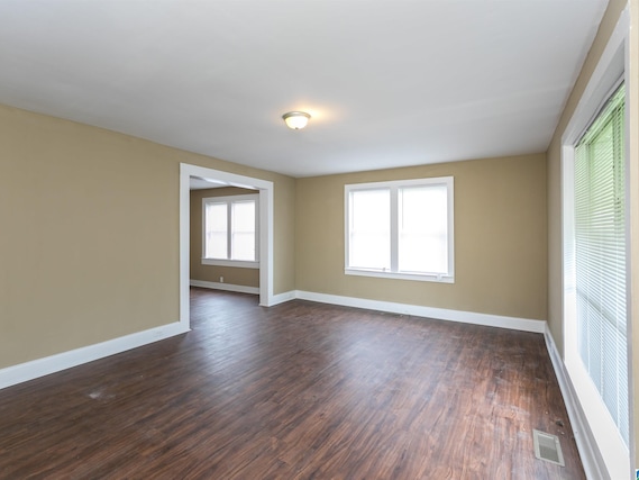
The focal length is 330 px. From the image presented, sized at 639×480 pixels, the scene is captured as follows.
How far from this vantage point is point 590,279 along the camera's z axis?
260 cm

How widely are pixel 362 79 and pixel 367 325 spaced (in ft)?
11.6

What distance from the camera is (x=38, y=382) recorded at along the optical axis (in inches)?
117

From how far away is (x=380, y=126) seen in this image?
360 cm

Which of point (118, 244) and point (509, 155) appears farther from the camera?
point (509, 155)

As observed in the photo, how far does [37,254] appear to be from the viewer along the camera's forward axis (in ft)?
10.2

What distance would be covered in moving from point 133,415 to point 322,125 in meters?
3.13

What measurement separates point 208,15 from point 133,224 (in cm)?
295

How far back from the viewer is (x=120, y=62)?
2.20 metres

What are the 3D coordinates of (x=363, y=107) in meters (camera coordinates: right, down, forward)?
(0.39, -1.21, 3.06)

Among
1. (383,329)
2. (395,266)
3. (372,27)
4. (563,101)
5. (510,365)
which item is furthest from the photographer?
(395,266)

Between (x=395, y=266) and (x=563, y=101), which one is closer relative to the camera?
(x=563, y=101)

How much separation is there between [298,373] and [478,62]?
3006 mm

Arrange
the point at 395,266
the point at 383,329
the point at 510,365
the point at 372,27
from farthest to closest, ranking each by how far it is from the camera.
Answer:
the point at 395,266
the point at 383,329
the point at 510,365
the point at 372,27

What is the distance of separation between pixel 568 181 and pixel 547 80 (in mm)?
1019

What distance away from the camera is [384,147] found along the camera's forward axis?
14.7 ft

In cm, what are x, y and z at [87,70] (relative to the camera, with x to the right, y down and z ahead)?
(-167, -121, 231)

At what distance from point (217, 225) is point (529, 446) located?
7.36 m

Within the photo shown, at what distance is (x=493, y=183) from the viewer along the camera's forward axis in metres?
5.09

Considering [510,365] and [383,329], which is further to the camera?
[383,329]

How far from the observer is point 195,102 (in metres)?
2.92

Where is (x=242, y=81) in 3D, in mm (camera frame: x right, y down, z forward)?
(-595, -1210, 2516)

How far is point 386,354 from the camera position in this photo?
12.6 ft
